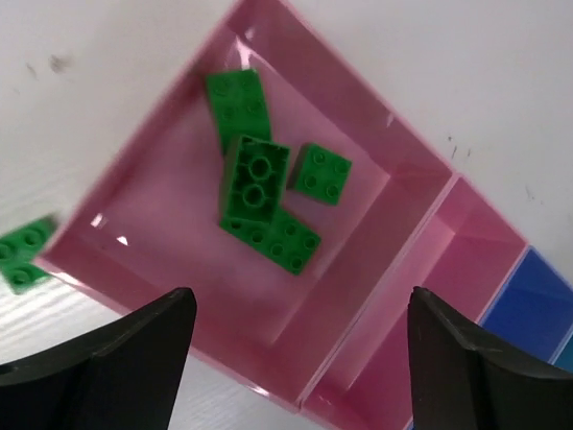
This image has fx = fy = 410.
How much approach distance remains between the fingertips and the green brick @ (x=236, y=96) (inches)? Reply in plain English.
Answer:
Along the tool axis, the green brick @ (x=236, y=96) sits beyond the tool tip by 5.6 inches.
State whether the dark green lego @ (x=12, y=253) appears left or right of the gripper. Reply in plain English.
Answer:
To line up with the dark green lego @ (x=12, y=253), the gripper must shift left.
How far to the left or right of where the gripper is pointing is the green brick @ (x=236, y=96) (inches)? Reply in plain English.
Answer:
Measured sideways from the fingers, the position of the green brick @ (x=236, y=96) is 1.3 inches left.
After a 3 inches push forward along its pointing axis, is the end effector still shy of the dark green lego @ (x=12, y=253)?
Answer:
no
